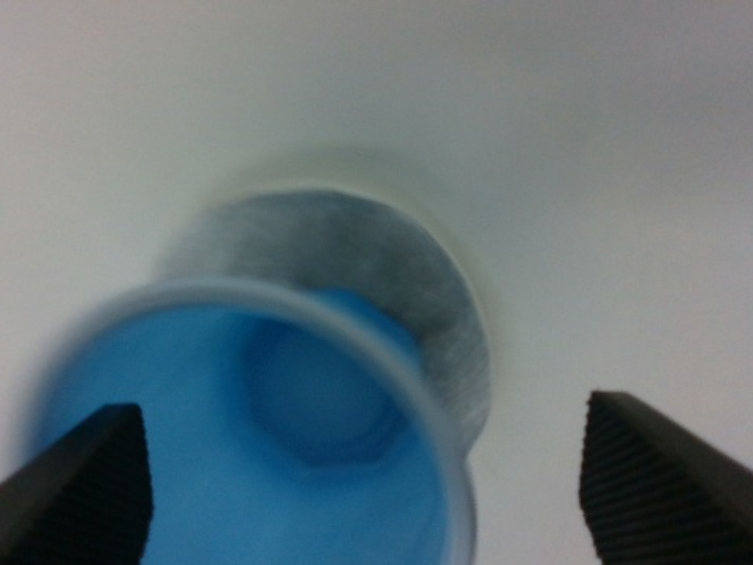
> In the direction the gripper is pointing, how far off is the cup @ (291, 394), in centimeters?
It's 5.2 cm.
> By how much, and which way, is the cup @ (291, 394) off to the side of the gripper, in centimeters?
Maybe 1.7 cm to the left.
